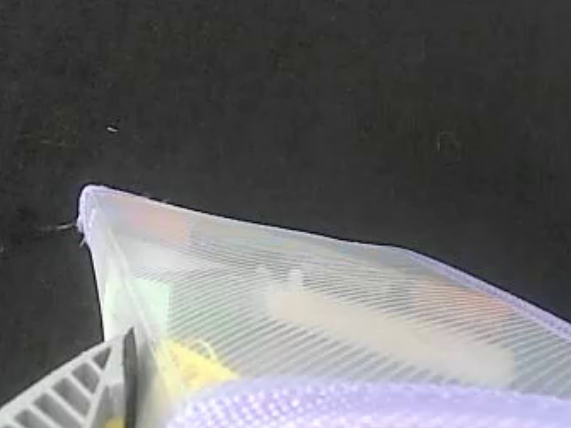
I want to know how far the spot at (x=329, y=86) is from the camera. Answer in inches. Format: JSON
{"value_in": 12.2}
How far away does the spot at (x=476, y=200) sit from the point where this was shot (inches)? Format: JSON
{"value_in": 12.7}
For this image, determine the depth of the spot at (x=241, y=62). Answer in inches. Format: JSON
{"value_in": 11.9}
What depth does the camera see the spot at (x=496, y=173) at (inches)? Format: JSON
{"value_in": 12.8}
Give me the depth of the spot at (x=547, y=164). Answer in inches. Format: JSON
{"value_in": 13.1}
Can you tell how far the spot at (x=391, y=210) is from the camera (inches)? Format: JSON
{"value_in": 12.3}
Find the distance between the spot at (x=547, y=164) and the spot at (x=476, y=200). Answer in inches. Format: JSON
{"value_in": 1.4}
